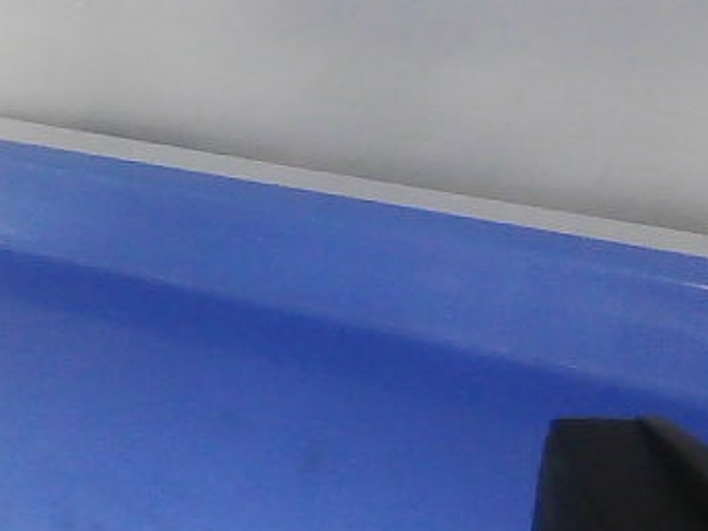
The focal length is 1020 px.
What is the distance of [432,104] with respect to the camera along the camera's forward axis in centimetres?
37.8

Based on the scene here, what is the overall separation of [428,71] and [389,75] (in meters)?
0.015

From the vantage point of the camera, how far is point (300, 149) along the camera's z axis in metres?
0.408

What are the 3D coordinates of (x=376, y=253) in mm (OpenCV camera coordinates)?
(6, -4, 298)

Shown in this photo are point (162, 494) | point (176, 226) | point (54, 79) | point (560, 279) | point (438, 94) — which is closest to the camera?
point (162, 494)

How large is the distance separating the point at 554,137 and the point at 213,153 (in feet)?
0.465

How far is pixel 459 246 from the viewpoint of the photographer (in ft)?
0.953

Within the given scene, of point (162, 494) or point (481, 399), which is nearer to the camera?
point (162, 494)

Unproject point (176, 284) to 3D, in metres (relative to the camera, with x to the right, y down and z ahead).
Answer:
(-0.056, 0.006, 0.319)

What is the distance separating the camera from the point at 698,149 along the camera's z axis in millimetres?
350

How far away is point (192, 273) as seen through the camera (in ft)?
1.044

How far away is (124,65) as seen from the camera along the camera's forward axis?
42.3 centimetres

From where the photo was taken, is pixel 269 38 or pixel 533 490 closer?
pixel 533 490

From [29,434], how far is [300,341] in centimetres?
7.9

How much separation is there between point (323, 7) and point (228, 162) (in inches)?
2.99

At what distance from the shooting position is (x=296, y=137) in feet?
1.333

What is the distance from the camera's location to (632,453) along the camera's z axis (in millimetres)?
105

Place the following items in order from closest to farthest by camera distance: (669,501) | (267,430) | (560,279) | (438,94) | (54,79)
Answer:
(669,501), (267,430), (560,279), (438,94), (54,79)

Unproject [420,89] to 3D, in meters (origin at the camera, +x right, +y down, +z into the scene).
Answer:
(0.024, -0.065, 0.378)

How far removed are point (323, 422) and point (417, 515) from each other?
0.128 ft

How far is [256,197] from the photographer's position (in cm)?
31.2

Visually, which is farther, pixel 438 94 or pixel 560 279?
pixel 438 94

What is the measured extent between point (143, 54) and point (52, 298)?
145 mm
